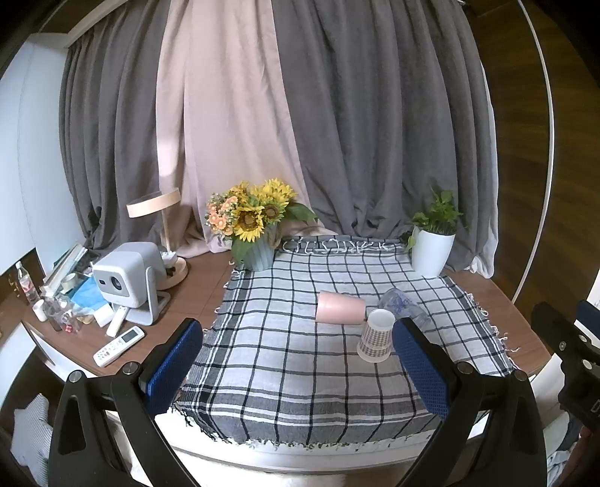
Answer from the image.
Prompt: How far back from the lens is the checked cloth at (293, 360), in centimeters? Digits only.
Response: 42.4

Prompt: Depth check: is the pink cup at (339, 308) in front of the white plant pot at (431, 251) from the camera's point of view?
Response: Yes.

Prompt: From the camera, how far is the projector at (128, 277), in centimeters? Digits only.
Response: 41.6

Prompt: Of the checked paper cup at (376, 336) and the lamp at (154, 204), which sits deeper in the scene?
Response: lamp

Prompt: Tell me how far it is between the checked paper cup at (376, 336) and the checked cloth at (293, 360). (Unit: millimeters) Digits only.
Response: 169

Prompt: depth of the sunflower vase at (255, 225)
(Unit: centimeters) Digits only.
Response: 57.6

